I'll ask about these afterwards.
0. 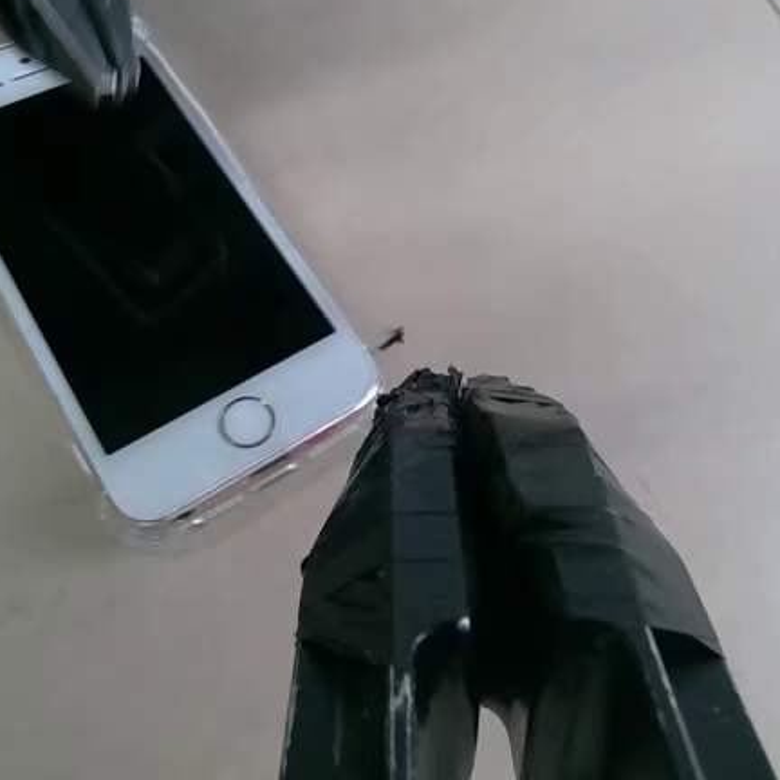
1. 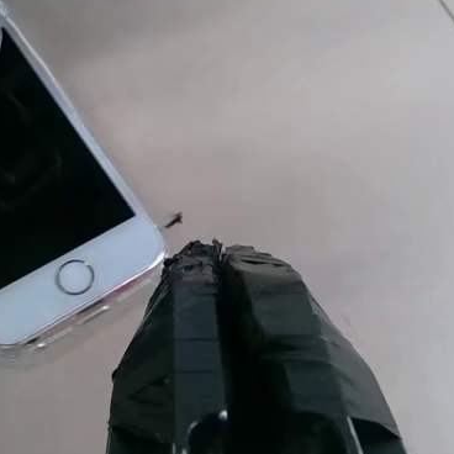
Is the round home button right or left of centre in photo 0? left
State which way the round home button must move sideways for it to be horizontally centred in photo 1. right
